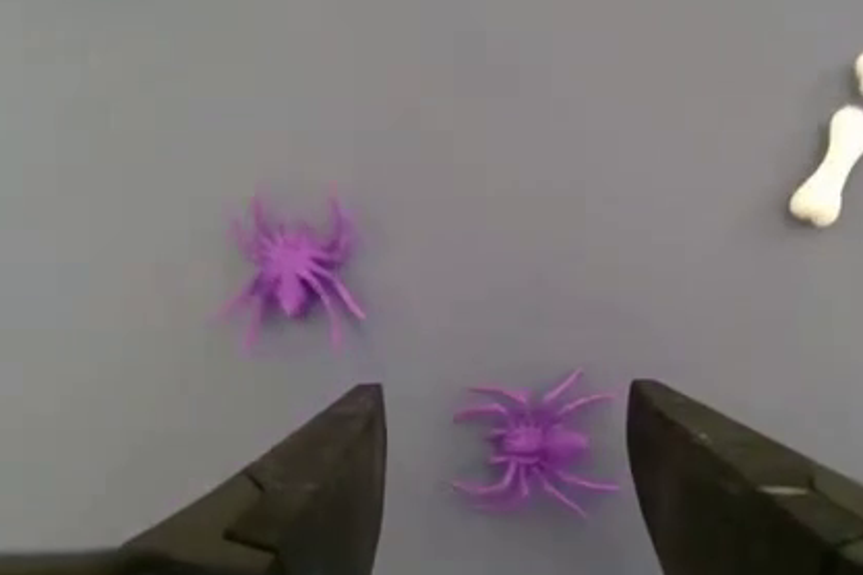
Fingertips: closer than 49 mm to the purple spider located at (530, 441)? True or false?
true

